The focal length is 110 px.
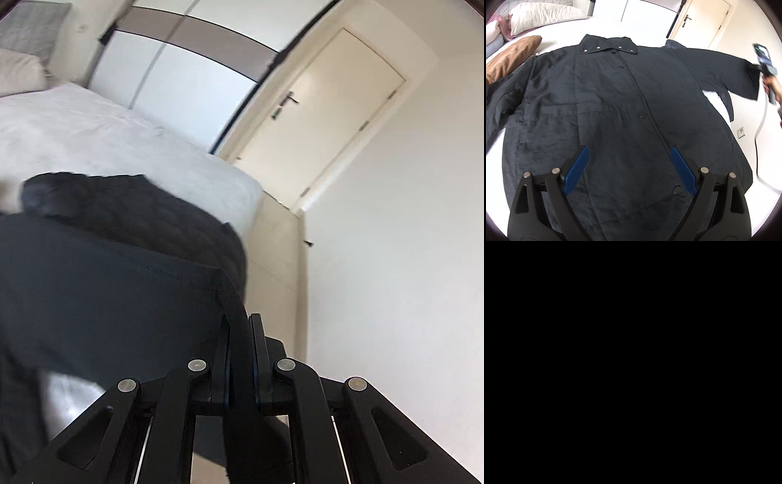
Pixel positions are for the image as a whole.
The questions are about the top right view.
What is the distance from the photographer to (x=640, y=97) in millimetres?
234

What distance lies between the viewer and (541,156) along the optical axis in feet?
0.366

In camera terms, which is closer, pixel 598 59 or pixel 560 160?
pixel 560 160

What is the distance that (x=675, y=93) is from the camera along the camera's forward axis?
0.892 feet

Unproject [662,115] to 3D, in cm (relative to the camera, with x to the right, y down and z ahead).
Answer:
(6.5, -0.6, 22.2)

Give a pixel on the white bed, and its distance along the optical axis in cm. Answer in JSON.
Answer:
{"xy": [604, 26], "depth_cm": 71.6}

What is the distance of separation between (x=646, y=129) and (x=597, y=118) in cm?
8.4

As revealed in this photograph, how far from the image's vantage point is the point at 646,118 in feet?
0.673

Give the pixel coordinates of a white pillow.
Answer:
[541,16]

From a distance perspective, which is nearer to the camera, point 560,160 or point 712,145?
point 560,160

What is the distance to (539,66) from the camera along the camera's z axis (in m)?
0.202

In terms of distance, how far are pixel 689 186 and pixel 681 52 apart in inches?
21.59

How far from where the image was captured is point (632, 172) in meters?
0.140

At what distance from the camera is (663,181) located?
14.1 cm

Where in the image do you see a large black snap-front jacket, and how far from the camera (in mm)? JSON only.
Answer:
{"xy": [615, 103], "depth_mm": 205}

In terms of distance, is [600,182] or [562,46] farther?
[562,46]

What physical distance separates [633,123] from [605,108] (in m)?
0.054

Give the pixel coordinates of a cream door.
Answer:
(706, 22)

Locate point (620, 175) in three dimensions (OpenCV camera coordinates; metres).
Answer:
(-0.012, 0.074, 0.133)

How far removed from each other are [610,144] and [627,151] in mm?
27

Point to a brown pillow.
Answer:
(510,57)

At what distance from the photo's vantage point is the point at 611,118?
0.606 ft
